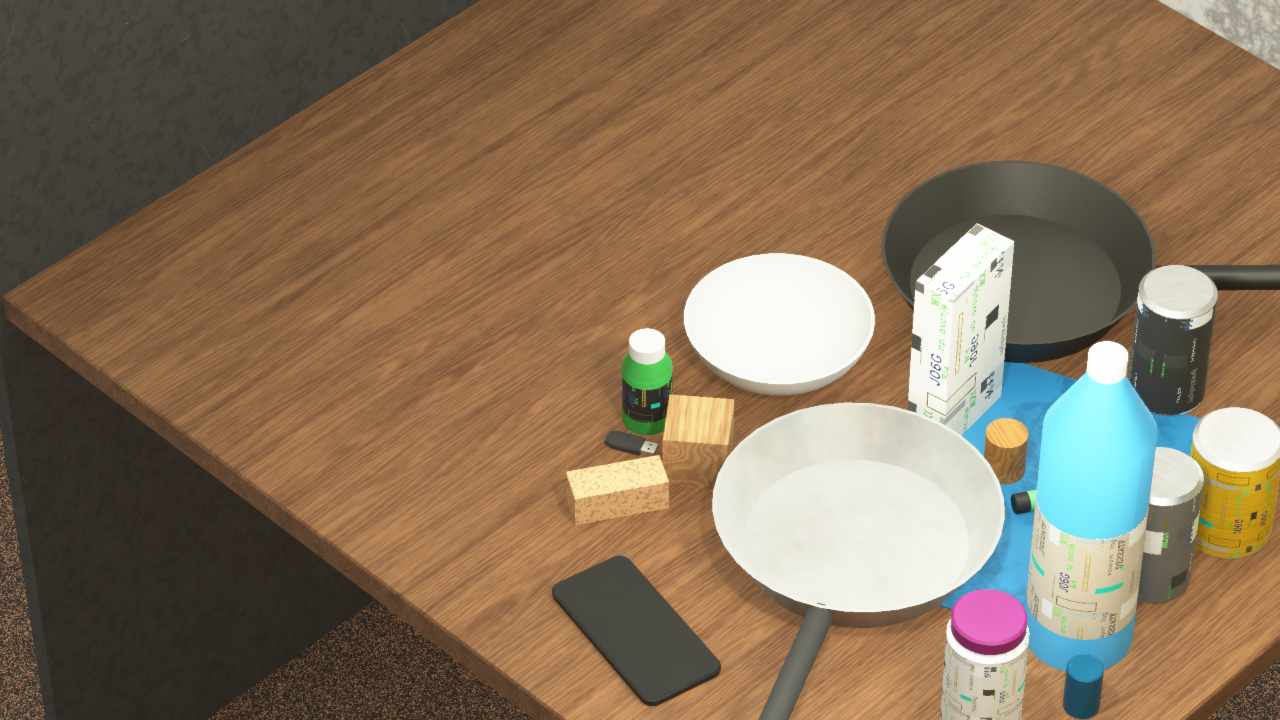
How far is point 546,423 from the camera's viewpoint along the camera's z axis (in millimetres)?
3465

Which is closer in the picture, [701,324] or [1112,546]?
[1112,546]

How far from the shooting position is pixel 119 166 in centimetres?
361.1

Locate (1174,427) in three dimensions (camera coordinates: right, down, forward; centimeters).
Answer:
(45.5, 5.8, 346.0)

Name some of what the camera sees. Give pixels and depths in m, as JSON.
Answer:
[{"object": "can", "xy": [1173, 339], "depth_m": 3.403}, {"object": "plug", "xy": [630, 443], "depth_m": 3.436}]

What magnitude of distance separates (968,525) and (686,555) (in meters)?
0.236

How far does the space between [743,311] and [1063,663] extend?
48.0 centimetres

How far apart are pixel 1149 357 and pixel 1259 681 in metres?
0.858

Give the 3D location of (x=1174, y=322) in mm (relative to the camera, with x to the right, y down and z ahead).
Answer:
(446, -31, 3389)

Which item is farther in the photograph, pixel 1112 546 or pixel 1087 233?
pixel 1087 233

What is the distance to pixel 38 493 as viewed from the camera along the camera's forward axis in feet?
12.340

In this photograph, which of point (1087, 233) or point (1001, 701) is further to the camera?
point (1087, 233)

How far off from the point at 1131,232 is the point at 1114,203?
3.5 cm

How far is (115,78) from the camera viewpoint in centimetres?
354.7

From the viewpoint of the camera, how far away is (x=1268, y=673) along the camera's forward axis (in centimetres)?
419.8

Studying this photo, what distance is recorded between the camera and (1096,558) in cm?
316.5

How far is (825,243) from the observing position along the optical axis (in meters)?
3.631

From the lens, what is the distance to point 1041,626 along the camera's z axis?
10.640 ft
